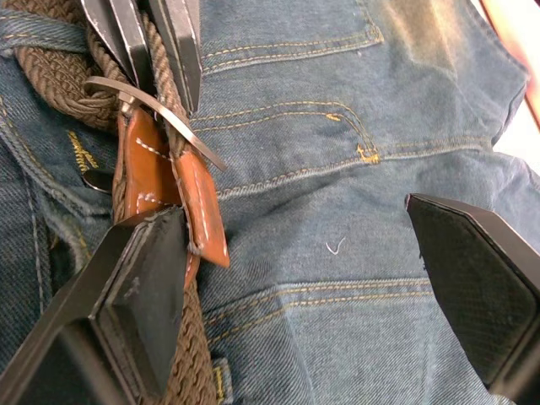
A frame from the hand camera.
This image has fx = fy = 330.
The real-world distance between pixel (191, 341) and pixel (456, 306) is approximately 7.5cm.
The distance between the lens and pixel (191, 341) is 10.2cm.
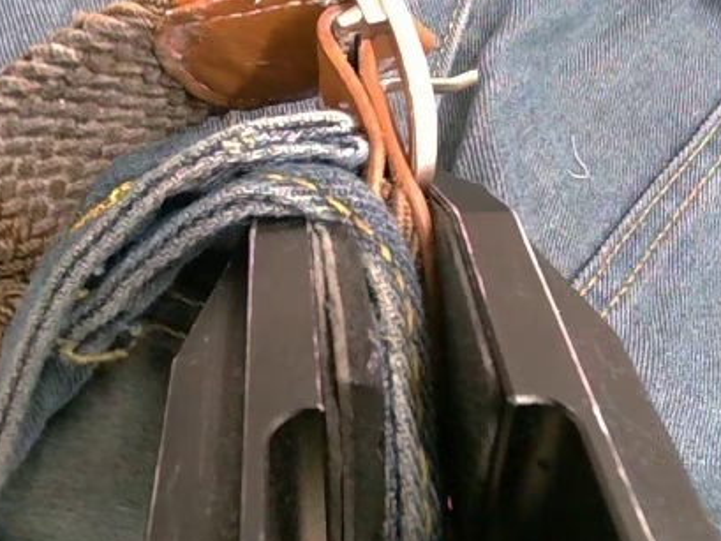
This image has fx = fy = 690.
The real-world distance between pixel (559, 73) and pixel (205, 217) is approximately 11.2cm.
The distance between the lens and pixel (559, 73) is 15.9cm.
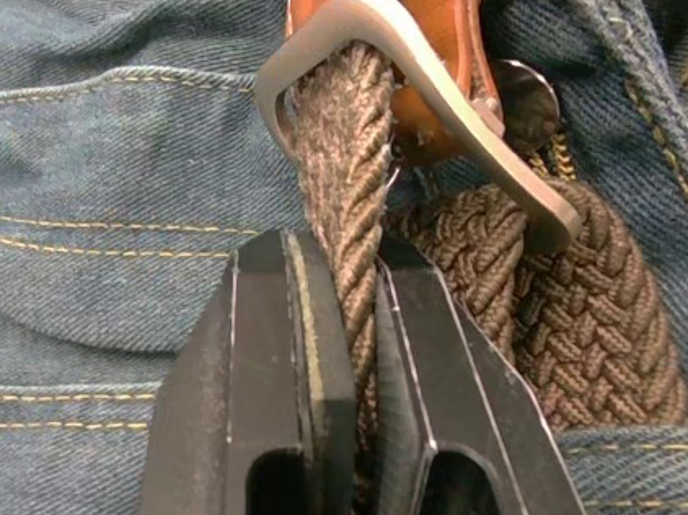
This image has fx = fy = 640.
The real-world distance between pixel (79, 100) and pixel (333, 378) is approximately 10.3cm.
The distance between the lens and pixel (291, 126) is 10.2cm.
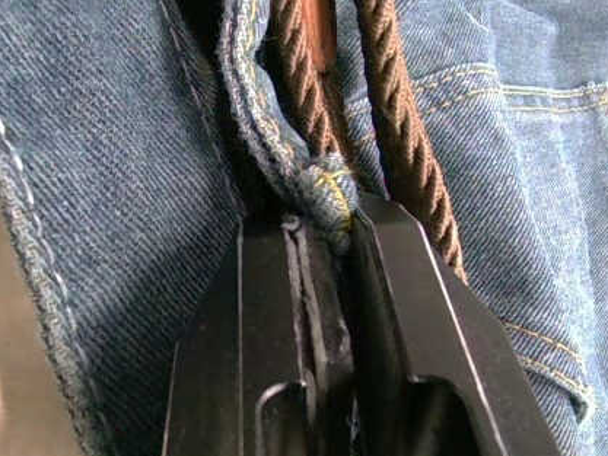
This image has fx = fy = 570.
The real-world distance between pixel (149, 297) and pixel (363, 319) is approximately 3.2cm.
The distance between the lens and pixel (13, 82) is 7.9cm.
